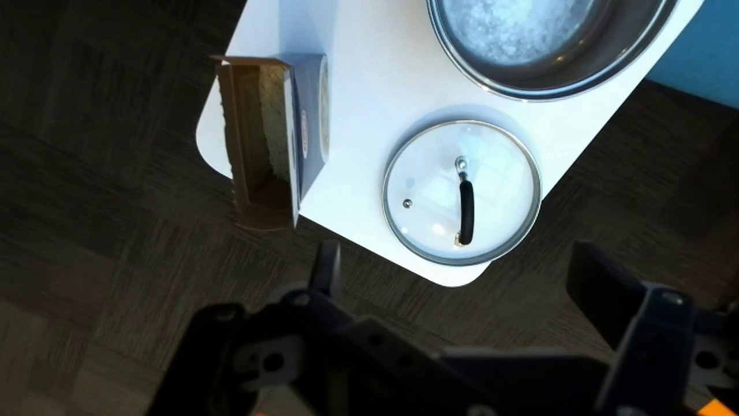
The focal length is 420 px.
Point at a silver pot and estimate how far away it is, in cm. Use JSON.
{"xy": [537, 48], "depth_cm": 40.2}
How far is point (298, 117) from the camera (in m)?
0.296
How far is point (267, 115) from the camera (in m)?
0.305
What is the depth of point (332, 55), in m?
0.411
